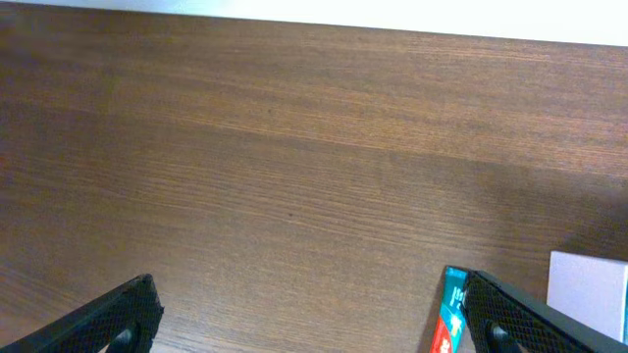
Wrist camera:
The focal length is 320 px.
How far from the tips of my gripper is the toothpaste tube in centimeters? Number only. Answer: 29.2
